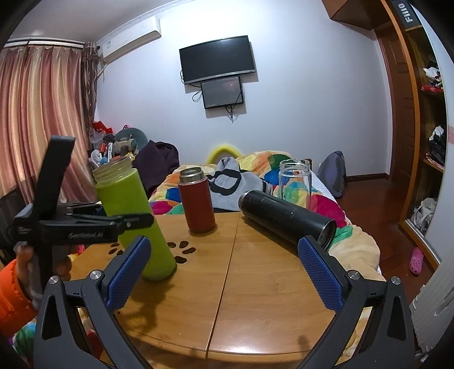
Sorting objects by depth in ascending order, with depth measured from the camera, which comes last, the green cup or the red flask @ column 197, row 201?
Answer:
the red flask
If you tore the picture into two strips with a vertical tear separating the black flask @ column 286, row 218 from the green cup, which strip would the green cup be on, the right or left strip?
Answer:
left
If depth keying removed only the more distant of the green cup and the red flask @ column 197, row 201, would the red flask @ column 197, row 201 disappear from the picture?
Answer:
yes
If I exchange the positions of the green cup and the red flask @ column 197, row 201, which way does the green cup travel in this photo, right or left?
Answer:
right
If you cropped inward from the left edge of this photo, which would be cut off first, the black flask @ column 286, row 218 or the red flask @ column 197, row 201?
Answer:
the red flask
